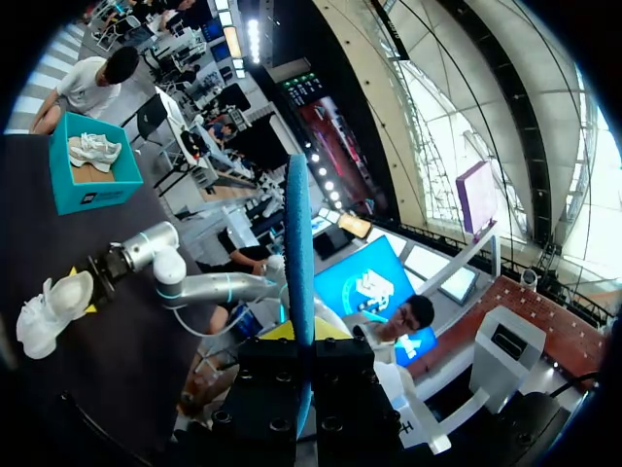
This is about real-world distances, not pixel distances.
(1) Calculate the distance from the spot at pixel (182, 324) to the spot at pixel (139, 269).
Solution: 31 cm
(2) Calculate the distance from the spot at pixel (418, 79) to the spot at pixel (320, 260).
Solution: 602 cm
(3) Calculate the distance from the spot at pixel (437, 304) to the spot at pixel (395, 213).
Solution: 467 cm
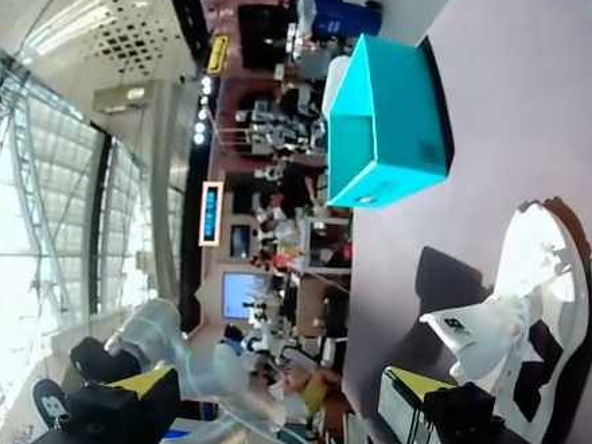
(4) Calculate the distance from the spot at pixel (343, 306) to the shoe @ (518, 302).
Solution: 253 cm
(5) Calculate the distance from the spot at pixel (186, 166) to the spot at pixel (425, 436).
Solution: 734 cm
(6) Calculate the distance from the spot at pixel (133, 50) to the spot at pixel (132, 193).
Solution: 346 cm
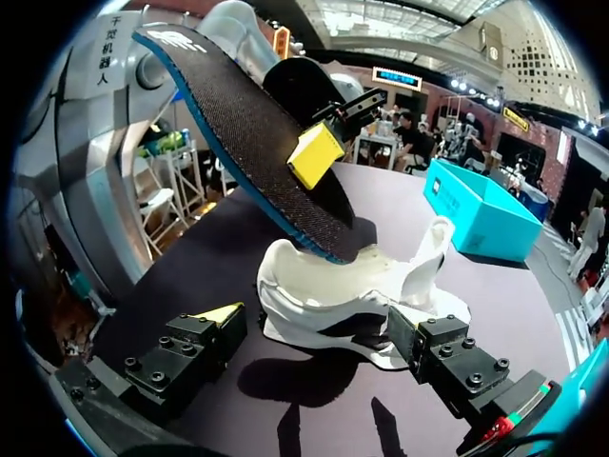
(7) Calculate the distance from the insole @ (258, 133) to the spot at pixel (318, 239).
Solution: 6 cm
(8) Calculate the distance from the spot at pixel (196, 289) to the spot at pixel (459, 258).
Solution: 54 cm
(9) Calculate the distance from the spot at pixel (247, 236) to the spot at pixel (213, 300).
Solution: 17 cm
